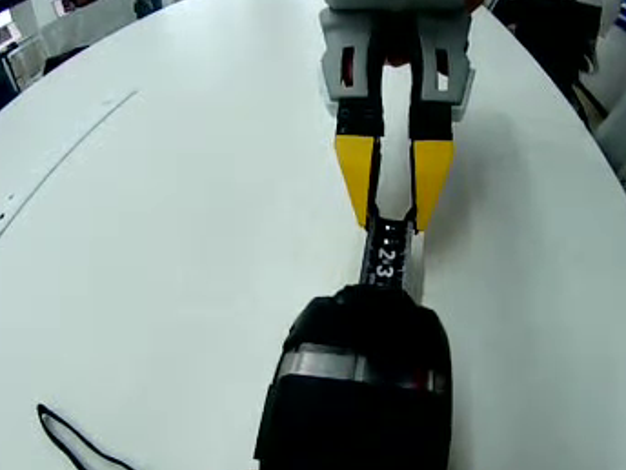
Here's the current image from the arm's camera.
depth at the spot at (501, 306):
18 centimeters
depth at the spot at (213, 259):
23 centimeters
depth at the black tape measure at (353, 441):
7 centimeters
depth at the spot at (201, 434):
15 centimeters
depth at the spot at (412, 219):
19 centimeters
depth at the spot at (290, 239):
23 centimeters
